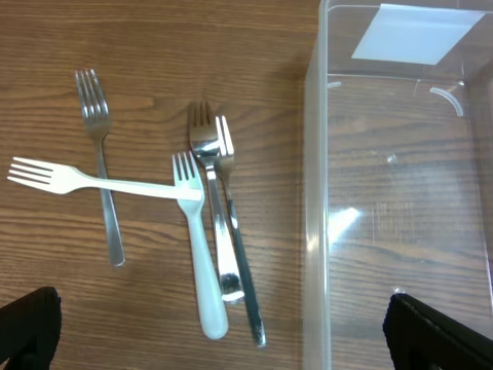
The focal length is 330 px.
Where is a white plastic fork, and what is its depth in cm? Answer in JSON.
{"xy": [53, 178], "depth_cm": 30.5}
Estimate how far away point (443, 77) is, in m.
0.328
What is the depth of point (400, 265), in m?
0.291
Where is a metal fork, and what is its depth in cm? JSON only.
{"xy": [204, 140], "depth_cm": 30.8}
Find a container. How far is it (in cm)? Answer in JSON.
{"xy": [427, 99], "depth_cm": 32.9}
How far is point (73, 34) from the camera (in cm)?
34.7
